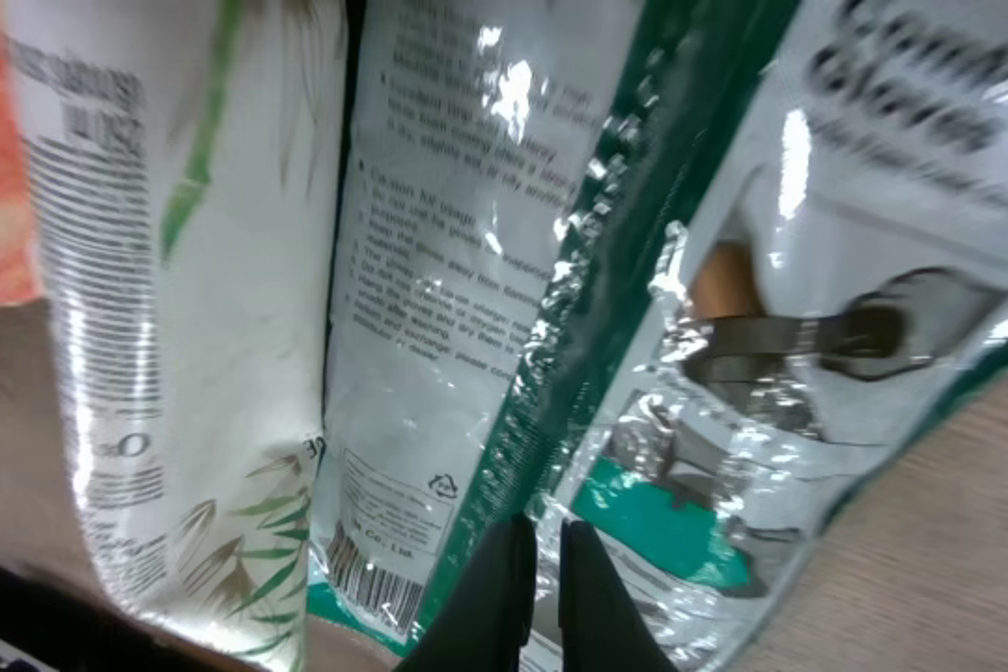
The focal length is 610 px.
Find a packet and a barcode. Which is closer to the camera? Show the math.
Packet: pixel (178, 94), depth ≈ 8.8 cm
Barcode: pixel (381, 590), depth ≈ 18.6 cm
Comparison: 8.8 < 18.6
Answer: packet
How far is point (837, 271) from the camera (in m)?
0.097
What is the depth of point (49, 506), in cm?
29.9
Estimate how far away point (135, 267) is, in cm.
9.9
